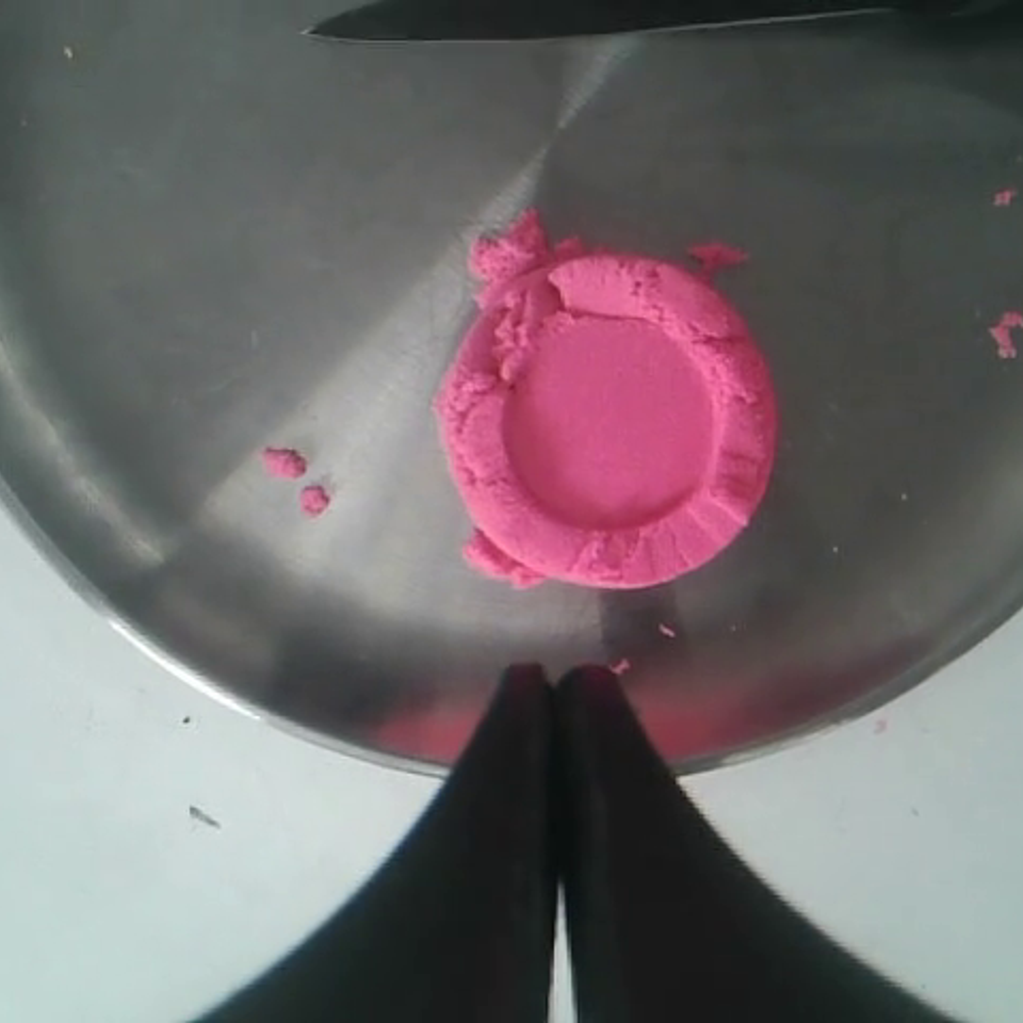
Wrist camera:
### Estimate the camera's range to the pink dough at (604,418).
19.3 cm

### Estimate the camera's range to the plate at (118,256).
21.6 cm

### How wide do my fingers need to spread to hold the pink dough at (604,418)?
6.2 cm

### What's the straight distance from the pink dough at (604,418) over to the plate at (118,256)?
10.6 cm

